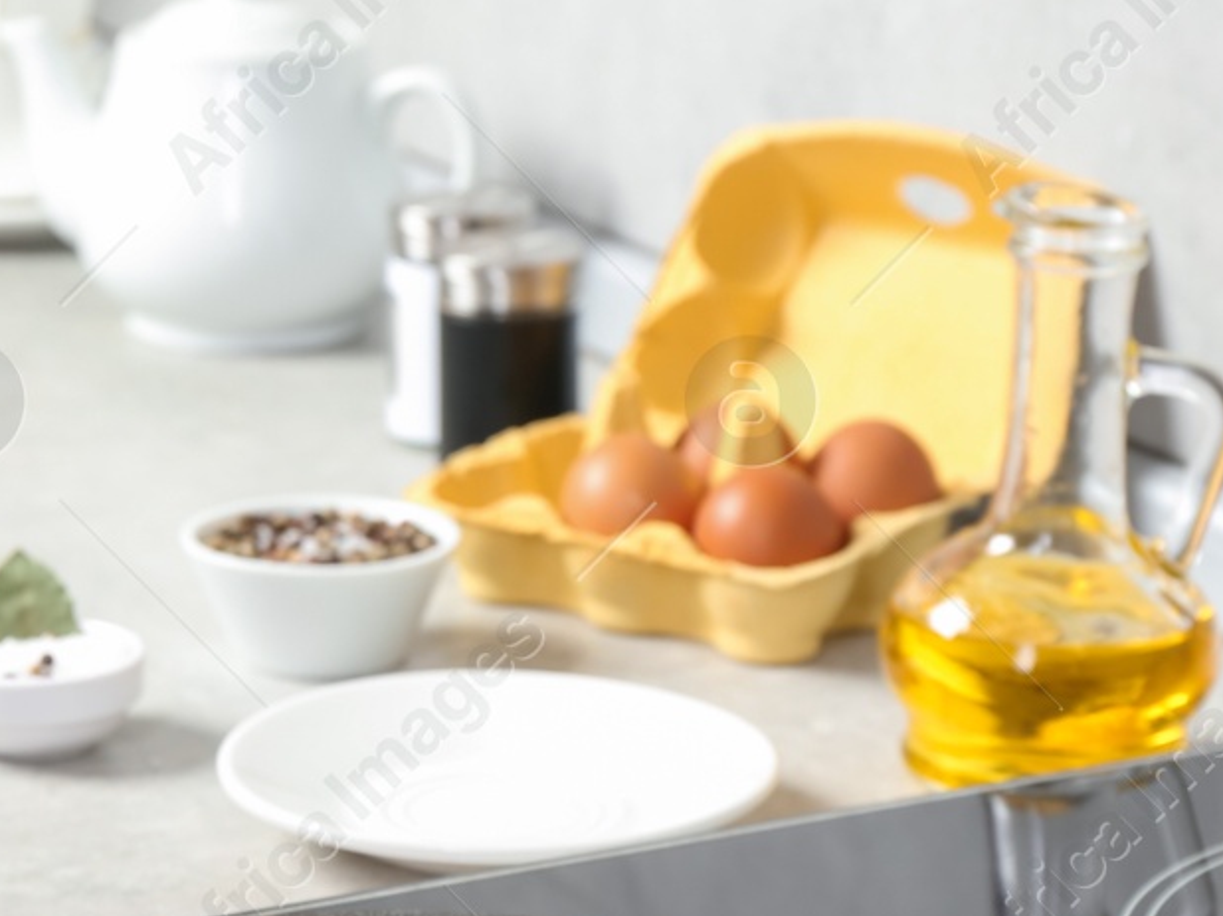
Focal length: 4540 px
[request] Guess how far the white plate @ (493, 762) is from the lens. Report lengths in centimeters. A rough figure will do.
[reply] 120 centimeters
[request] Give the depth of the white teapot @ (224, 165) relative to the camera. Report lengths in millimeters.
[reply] 1577 millimeters
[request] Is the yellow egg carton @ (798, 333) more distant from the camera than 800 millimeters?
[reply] Yes
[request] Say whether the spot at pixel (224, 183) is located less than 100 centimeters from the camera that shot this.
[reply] No
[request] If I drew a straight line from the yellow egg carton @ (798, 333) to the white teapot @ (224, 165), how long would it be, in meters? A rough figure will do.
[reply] 0.24 meters
